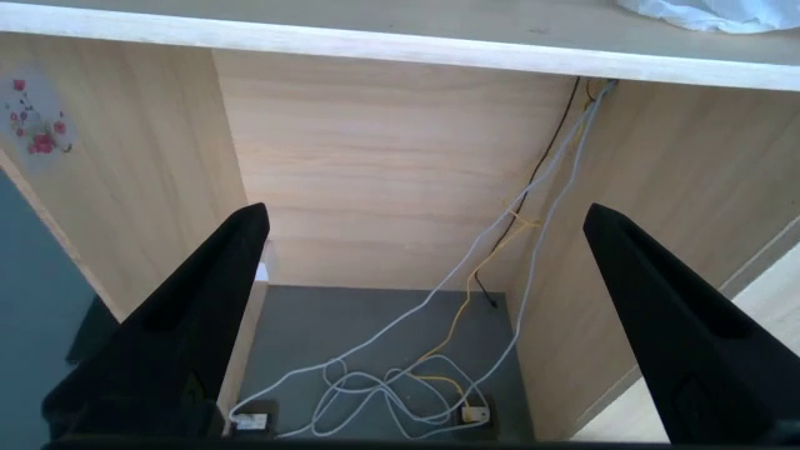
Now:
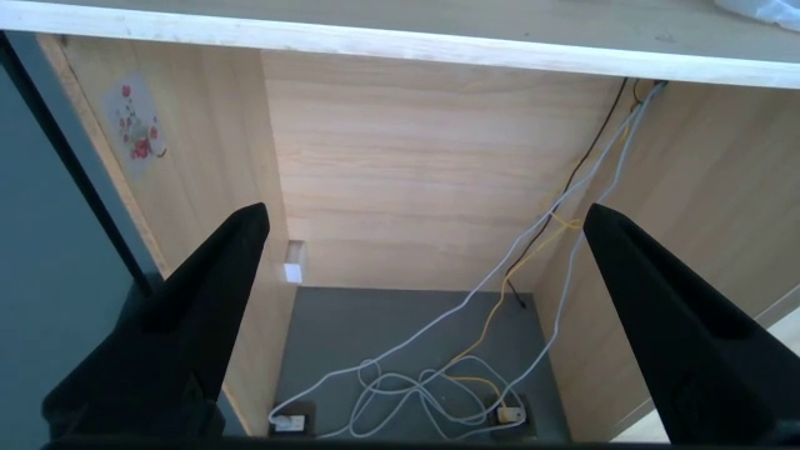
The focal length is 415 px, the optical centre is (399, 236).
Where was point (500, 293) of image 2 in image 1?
[466, 292]
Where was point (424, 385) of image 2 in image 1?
[388, 384]
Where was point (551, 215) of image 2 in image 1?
[513, 214]
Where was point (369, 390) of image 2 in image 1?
[333, 389]
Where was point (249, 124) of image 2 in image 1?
[195, 121]
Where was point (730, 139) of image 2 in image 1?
[671, 137]
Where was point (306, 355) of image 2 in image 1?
[272, 353]
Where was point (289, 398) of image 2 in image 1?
[250, 396]
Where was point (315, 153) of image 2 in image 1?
[274, 150]
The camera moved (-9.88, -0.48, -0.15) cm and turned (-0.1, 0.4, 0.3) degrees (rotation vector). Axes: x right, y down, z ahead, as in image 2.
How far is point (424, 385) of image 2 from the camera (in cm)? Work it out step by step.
Same point in image 1: (388, 384)
Lens distortion: small
Corrected for the turn = (388, 384) rotated by (0.1, -0.4, -0.3) degrees = (386, 383)
Disparity in x = 386 − 424 = -38 px
Pixels from centre = 386 − 399 = -13 px
Depth = (focal length × move right − pixels from centre × move ahead) ÷ disparity = (415 × (-9.88) − (-13) × (-0.15)) ÷ (-38) = (-4100.2 − 1.95) ÷ (-38) = -4102.15 ÷ (-38) = 108.0 cm
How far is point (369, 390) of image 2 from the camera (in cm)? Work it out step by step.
Same point in image 1: (333, 389)
Lens distortion: small
Corrected for the turn = (333, 389) rotated by (0.1, -0.4, -0.3) degrees = (331, 389)
Disparity in x = 331 − 369 = -38 px
Pixels from centre = 331 − 399 = -68 px
Depth = (focal length × move right − pixels from centre × move ahead) ÷ disparity = (415 × (-9.88) − (-68) × (-0.15)) ÷ (-38) = (-4100.2 − 10.2) ÷ (-38) = -4110.4 ÷ (-38) = 108.2 cm
